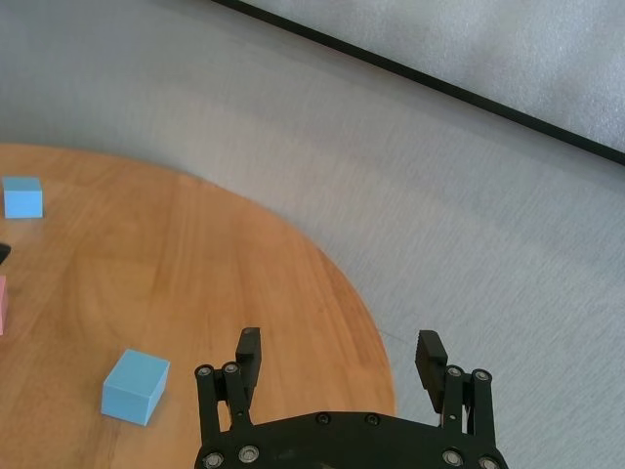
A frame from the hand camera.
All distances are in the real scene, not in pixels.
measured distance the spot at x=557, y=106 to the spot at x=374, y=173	0.22 m.
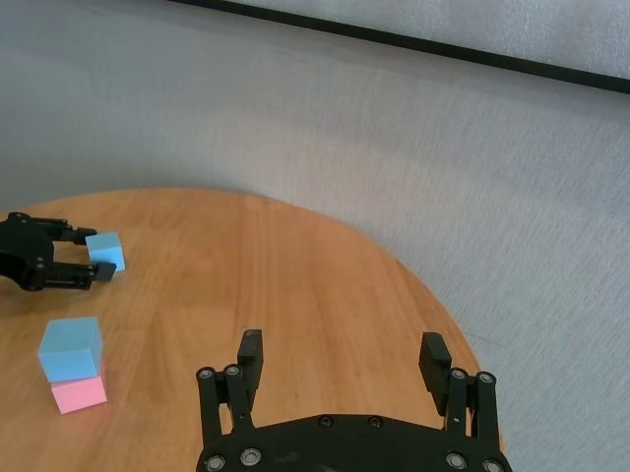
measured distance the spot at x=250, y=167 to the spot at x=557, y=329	0.48 m.
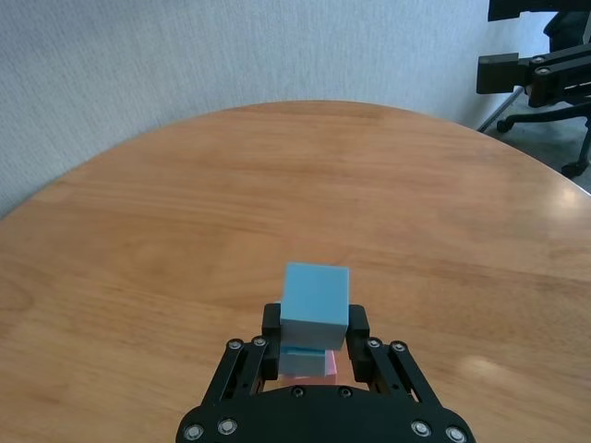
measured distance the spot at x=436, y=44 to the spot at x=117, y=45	0.83 m.
